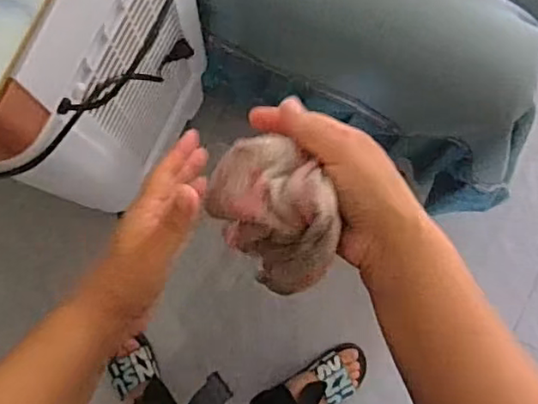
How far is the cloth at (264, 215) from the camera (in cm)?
39.6
